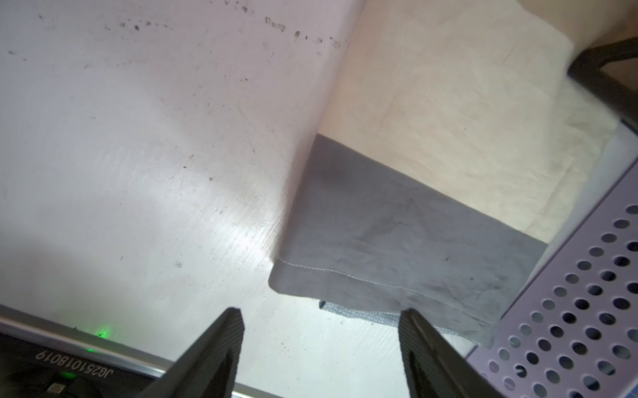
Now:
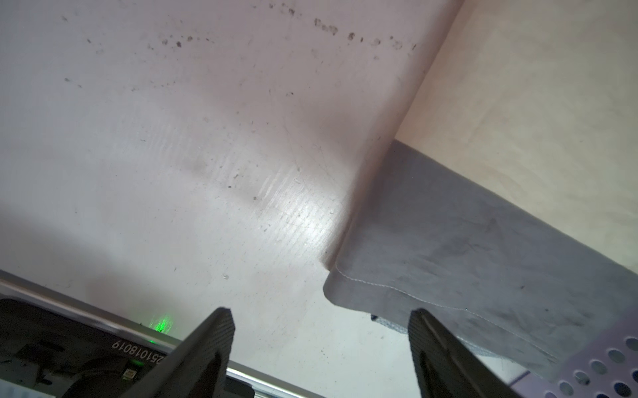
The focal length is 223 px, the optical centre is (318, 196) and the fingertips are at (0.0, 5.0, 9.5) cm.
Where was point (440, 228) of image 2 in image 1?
[366, 210]
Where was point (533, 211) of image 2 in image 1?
[442, 189]
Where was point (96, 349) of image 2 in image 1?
[17, 361]
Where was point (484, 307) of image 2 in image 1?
[420, 283]
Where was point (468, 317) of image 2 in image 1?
[407, 294]
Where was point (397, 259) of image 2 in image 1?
[332, 241]
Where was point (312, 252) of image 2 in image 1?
[269, 234]
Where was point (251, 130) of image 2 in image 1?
[207, 112]
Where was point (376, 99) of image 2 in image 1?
[321, 89]
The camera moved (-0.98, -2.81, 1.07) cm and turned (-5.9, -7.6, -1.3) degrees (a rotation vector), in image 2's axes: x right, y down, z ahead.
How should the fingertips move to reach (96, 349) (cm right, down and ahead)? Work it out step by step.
In image 1: (17, 361)
Lens distortion: small
With the camera's turn undone = (17, 361) rotated by (5.9, 7.6, 1.3) degrees = (99, 303)
Disparity in y = 303 - 349 = -46 px
Pixels from centre = 303 - 196 = 107 px
Depth = (focal length · move down - pixels from centre · move ahead) / disparity = (223 · (-2.81) - 107 · 1.07) / (-46) = (-626.63 - 114.49) / (-46) = -741.12 / (-46) = 16.1 cm
Right of the camera ≈ -16.1 cm
Down from the camera ≈ 10.4 cm
From the fingertips = (right, down, depth) - fingertips = (-16.1, 10.4, 16.1) - (0.0, 5.0, 9.5) = (-16.1, 5.4, 6.6) cm
Between the fingers? no
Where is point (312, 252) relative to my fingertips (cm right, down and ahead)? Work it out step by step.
In image 1: (269, 234)
Lens distortion: small
With the camera's turn undone = (269, 234) rotated by (5.9, 7.6, 1.3) degrees = (299, 209)
Disparity in y = 209 - 252 = -43 px
Pixels from centre = 209 - 196 = 13 px
Depth = (focal length · move down - pixels from centre · move ahead) / disparity = (223 · (-2.81) - 13 · 1.07) / (-43) = (-626.63 - 13.91) / (-43) = -640.54 / (-43) = 14.9 cm
Right of the camera ≈ -0.4 cm
Down from the camera ≈ 3.5 cm
From the fingertips = (right, down, depth) - fingertips = (-0.4, 3.5, 14.9) - (0.0, 5.0, 9.5) = (-0.4, -1.5, 5.4) cm
Between the fingers? no
